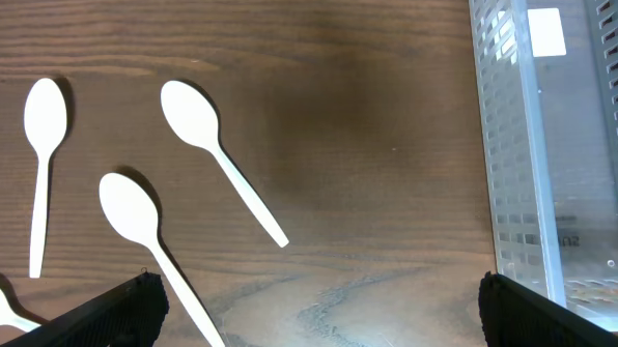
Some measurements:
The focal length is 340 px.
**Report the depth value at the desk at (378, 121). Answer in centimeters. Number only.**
29.0

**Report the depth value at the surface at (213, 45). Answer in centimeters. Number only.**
30.9

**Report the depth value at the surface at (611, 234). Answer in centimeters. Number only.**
26.3

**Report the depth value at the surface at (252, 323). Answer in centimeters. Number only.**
27.2

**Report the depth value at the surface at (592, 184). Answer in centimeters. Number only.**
26.9

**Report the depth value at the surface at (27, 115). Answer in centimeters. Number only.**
30.2

